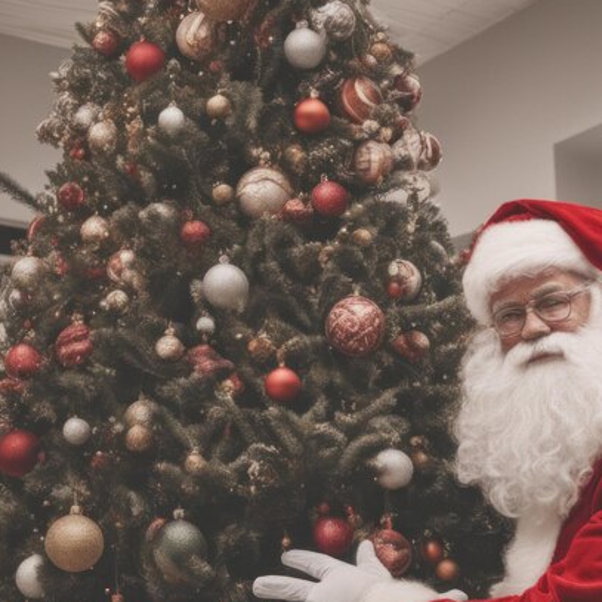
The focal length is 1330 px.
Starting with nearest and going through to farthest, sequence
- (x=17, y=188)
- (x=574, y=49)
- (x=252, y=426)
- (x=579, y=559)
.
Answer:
(x=579, y=559), (x=252, y=426), (x=17, y=188), (x=574, y=49)

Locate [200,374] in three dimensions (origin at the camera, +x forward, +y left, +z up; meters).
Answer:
(2.29, 0.17, -0.13)

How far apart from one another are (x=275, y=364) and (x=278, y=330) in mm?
66

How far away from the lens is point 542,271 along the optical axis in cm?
228

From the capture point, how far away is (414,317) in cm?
246

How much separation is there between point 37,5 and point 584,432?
2.90 m

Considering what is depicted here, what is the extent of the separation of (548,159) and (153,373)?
2.24m

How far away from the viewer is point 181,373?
234 centimetres

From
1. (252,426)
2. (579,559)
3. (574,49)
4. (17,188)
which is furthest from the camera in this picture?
(574,49)

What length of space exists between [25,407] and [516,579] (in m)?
1.02

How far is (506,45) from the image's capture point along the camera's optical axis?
446 cm

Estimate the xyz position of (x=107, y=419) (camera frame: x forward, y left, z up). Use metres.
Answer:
(2.42, 0.35, -0.22)

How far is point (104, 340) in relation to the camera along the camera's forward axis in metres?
2.39

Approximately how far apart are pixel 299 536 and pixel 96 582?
0.38 m

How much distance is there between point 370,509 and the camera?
2363 millimetres

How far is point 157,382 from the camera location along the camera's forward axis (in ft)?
7.96

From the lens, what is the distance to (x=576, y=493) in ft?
6.97

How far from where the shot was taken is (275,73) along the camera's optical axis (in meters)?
2.52

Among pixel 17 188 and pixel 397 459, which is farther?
pixel 17 188

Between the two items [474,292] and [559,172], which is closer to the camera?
[474,292]

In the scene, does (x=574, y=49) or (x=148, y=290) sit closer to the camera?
(x=148, y=290)

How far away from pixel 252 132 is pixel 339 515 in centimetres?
72

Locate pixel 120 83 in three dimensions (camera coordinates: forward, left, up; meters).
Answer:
(2.68, 0.36, 0.43)
